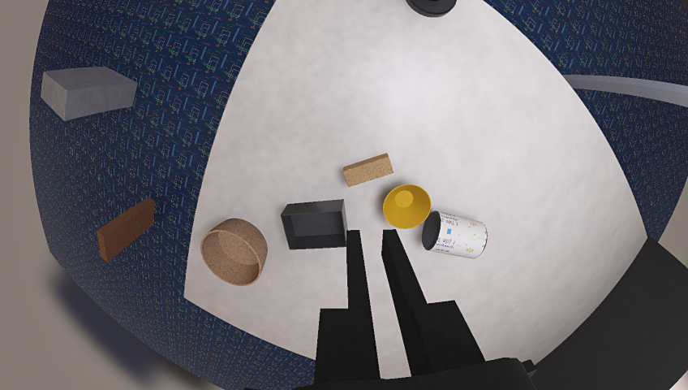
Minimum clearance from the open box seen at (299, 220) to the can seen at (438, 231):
14.1 cm
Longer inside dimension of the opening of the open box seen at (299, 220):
10.6 cm
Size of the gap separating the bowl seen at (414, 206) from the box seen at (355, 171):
2.3 cm
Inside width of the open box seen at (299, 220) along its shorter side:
7.1 cm
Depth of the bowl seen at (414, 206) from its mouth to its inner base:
3.6 cm
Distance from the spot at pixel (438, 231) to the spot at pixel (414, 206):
6.8 cm
